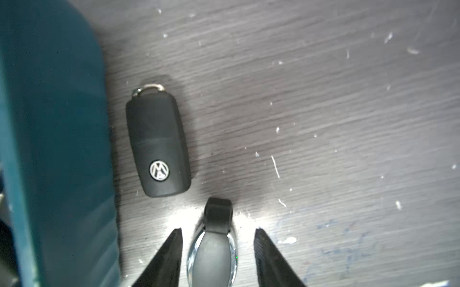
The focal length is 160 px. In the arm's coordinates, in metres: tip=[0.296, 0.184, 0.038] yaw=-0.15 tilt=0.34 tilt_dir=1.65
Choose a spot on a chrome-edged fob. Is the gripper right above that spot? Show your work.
Chrome-edged fob: pixel (213, 256)
Where the gripper would land: (226, 223)
Error right in the picture ≈ -0.008 m
Error up in the picture ≈ -0.020 m
Picture right, in the arm's axes = (cos(yaw), sin(yaw)) = (cos(-0.15), sin(-0.15)) = (0.989, -0.149)
Picture up, in the arm's axes = (-sin(yaw), cos(yaw)) = (0.149, 0.989)
Move = error right × picture right + error up × picture up = -0.008 × (0.989, -0.149) + (-0.020) × (0.149, 0.989) = (-0.011, -0.019) m
Target = tip + move = (0.296, 0.184) + (-0.011, -0.019) = (0.285, 0.165) m
Length of the move = √((-0.011)² + (-0.019)²) = 0.022 m
Lined up (within 0.02 m)? 0.022 ≥ 0.02, so no
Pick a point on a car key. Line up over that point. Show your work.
Car key: pixel (155, 129)
Where the gripper would land: (226, 223)
Error right in the picture ≈ -0.045 m
Error up in the picture ≈ 0.057 m
Picture right, in the arm's axes = (cos(yaw), sin(yaw)) = (cos(-0.15), sin(-0.15)) = (0.989, -0.149)
Picture up, in the arm's axes = (-sin(yaw), cos(yaw)) = (0.149, 0.989)
Move = error right × picture right + error up × picture up = -0.045 × (0.989, -0.149) + 0.057 × (0.149, 0.989) = (-0.036, 0.063) m
Target = tip + move = (0.296, 0.184) + (-0.036, 0.063) = (0.260, 0.247) m
Length of the move = √((-0.036)² + 0.063²) = 0.073 m
Lined up already (within 0.02 m)? 0.073 ≥ 0.02, so no
